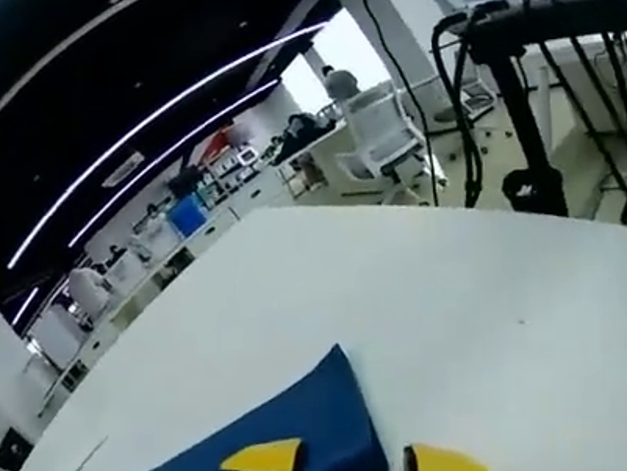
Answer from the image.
the table at <582, 360> or the blue sleeve at <194, 463> nearer camera ... the table
viewer distance to point <560, 313> ... 111 mm
the office chair at <386, 141> observed depth ... 2155 mm
depth reading for point <599, 310> ... 98 mm
farther from viewpoint point <221, 122> vs point <313, 454> ... point <221, 122>
